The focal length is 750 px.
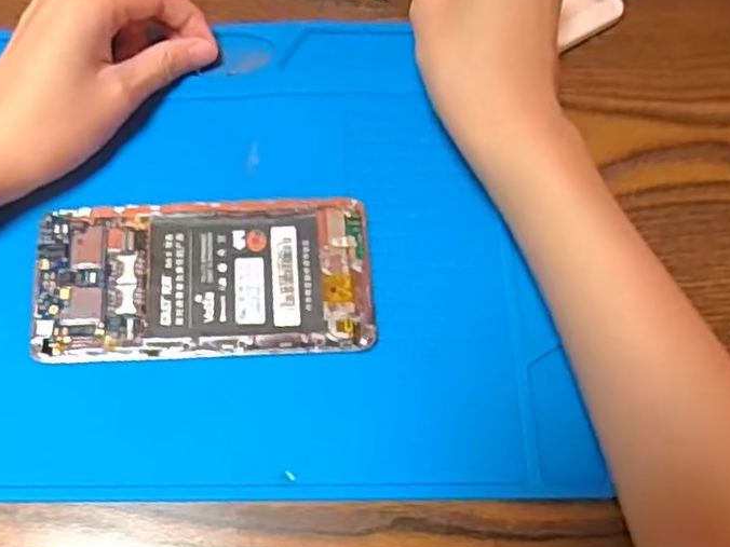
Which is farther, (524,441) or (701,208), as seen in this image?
(701,208)

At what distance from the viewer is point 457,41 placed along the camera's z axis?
32.6 cm

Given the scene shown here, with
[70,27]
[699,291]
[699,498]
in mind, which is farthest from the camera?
[699,291]

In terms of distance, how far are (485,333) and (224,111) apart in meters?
0.156

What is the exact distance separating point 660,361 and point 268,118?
7.69 inches

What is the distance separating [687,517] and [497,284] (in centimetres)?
11.4

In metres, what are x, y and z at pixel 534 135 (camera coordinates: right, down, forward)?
(0.063, -0.052, 0.305)

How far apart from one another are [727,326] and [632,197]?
0.224 feet

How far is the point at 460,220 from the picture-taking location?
34.1 centimetres

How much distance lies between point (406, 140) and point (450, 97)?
0.034m

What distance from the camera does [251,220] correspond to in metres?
0.328

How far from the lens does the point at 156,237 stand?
31.8 centimetres

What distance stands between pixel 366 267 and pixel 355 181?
0.043 meters

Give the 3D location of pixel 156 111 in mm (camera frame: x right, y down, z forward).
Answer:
(-98, -75, 345)

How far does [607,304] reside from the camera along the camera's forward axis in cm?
28.4

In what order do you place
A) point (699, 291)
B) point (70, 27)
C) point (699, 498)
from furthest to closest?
point (699, 291) → point (70, 27) → point (699, 498)

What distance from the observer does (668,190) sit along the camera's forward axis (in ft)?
1.186

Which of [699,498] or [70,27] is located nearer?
[699,498]

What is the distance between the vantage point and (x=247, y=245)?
323 mm

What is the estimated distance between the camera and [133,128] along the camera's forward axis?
33.9cm

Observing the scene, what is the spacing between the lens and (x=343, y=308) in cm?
31.5

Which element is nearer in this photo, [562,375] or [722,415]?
[722,415]

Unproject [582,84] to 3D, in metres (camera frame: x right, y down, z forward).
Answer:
(0.100, -0.088, 0.381)
